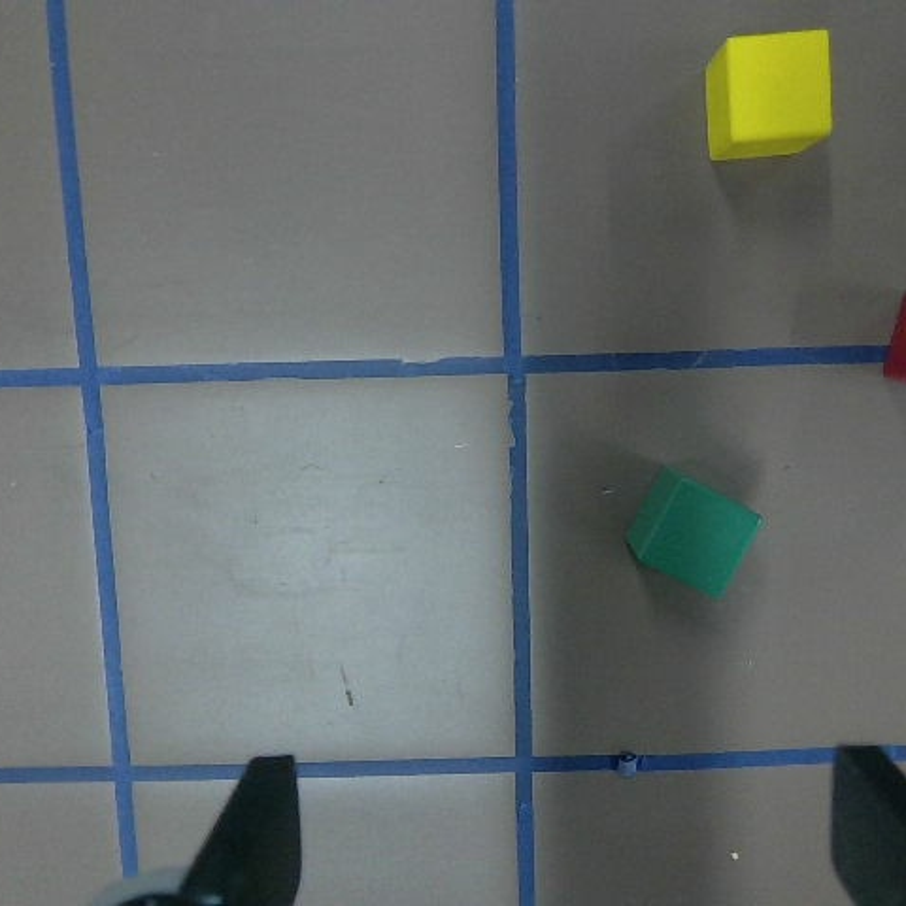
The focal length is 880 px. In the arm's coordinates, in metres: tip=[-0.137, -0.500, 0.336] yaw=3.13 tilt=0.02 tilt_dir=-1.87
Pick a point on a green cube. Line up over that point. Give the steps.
Green cube: at (693, 533)
Where the gripper would land: (513, 501)
Gap right in the picture ≈ 0.091 m
Gap up in the picture ≈ -0.012 m
Picture right, in the arm's axes = (cos(yaw), sin(yaw)) = (cos(3.13), sin(3.13)) = (-1.000, 0.012)
Picture up, in the arm's axes = (-sin(yaw), cos(yaw)) = (-0.012, -1.000)
Move = gap right * picture right + gap up * picture up = 0.091 * (-1.000, 0.012) + (-0.012) * (-0.012, -1.000) = (-0.091, 0.013) m
Target = tip + move = (-0.137, -0.500) + (-0.091, 0.013) = (-0.228, -0.487) m
Distance to move = sqrt((-0.091)^2 + 0.013^2) = 0.092 m
Lined up before the move (within 0.02 m)? 0.092 >= 0.02, so no
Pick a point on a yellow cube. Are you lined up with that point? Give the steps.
Yellow cube: at (769, 80)
Where the gripper would land: (513, 501)
Gap right in the picture ≈ 0.127 m
Gap up in the picture ≈ 0.211 m
Picture right, in the arm's axes = (cos(yaw), sin(yaw)) = (cos(3.13), sin(3.13)) = (-1.000, 0.012)
Picture up, in the arm's axes = (-sin(yaw), cos(yaw)) = (-0.012, -1.000)
Move = gap right * picture right + gap up * picture up = 0.127 * (-1.000, 0.012) + 0.211 * (-0.012, -1.000) = (-0.130, -0.209) m
Target = tip + move = (-0.137, -0.500) + (-0.130, -0.209) = (-0.267, -0.709) m
Distance to move = sqrt((-0.130)^2 + (-0.209)^2) = 0.246 m
Lined up (within 0.02 m)? 0.246 >= 0.02, so no
